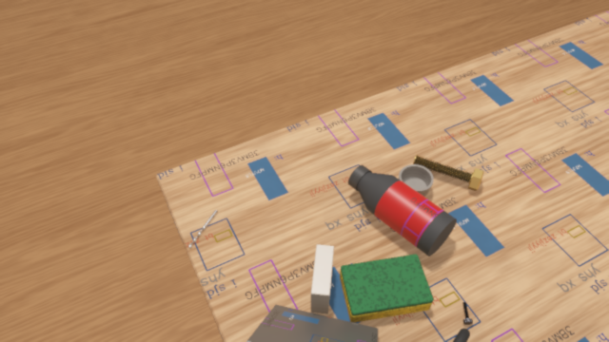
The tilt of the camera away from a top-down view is 40 deg.
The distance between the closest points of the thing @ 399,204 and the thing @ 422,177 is 0.4 centimeters.
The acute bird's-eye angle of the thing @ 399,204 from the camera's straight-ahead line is 44 deg.
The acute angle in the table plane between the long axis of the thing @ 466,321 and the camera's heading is 2 deg.
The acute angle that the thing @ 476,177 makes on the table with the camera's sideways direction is 25 deg.
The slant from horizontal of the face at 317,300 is 90 deg.
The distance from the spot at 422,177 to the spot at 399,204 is 9.3 centimeters.
